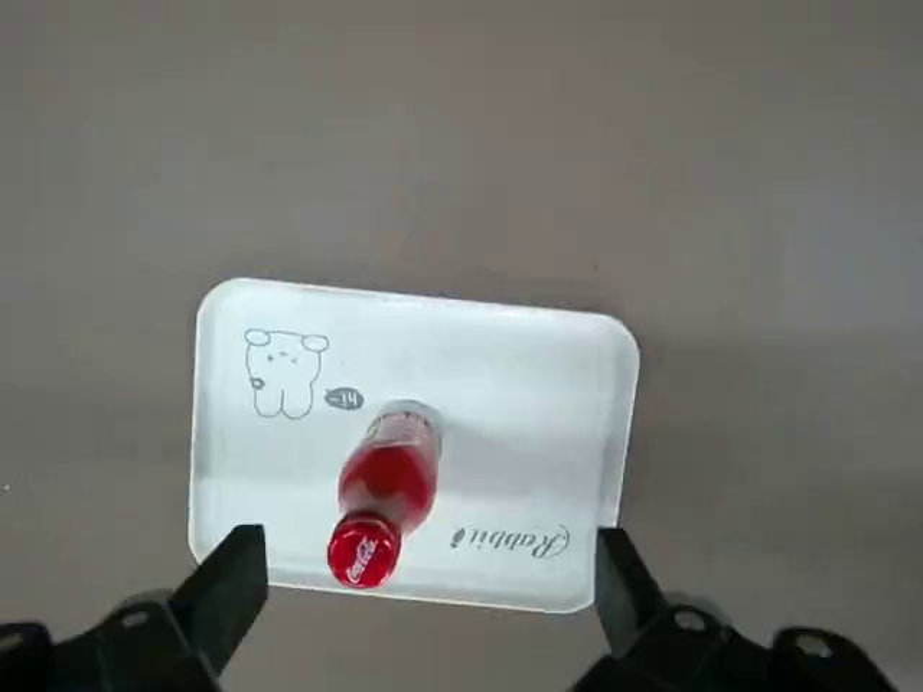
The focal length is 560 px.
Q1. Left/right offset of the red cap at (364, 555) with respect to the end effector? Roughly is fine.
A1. 3 cm left or so.

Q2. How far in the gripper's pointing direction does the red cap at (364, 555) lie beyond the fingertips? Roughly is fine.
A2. 6 cm along the approach axis.

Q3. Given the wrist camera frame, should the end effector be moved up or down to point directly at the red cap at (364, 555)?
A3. In the picture, down.

